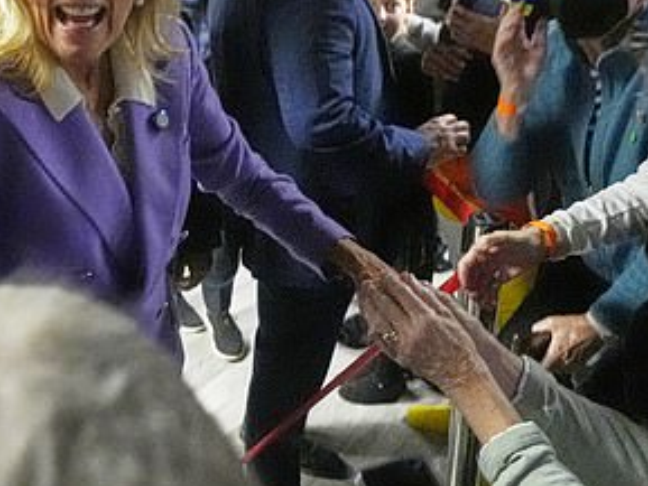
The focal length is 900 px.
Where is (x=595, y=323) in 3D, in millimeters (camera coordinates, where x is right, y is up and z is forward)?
(523, -153, 1868)

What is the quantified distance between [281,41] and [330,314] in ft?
2.40

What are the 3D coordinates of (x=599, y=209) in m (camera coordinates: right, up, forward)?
(0.55, 0.07, 1.91)

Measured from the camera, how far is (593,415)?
1.50 meters

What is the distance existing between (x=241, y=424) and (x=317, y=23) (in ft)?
4.61

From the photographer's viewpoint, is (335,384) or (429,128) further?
(429,128)

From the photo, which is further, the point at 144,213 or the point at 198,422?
the point at 144,213

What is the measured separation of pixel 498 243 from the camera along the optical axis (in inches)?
74.1

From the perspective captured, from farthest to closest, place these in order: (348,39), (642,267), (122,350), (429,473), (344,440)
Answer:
(344,440)
(348,39)
(642,267)
(429,473)
(122,350)

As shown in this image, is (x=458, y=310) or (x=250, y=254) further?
(x=250, y=254)

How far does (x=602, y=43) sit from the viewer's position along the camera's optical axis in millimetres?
2002

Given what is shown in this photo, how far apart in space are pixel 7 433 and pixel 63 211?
1.19m

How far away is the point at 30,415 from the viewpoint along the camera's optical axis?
0.25m

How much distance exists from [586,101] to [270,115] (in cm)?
77

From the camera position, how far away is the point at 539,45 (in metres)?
2.16

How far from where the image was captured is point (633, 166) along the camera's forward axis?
1.99 m

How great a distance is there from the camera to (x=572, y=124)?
212 centimetres

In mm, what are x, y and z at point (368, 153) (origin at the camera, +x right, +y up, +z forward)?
(108, 223, 2246)

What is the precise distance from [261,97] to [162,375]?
209 cm

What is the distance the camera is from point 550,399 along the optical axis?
1499 millimetres

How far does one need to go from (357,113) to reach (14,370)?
6.52 ft

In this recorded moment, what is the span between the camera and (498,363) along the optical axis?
1.49 m

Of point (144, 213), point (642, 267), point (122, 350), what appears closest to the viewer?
point (122, 350)
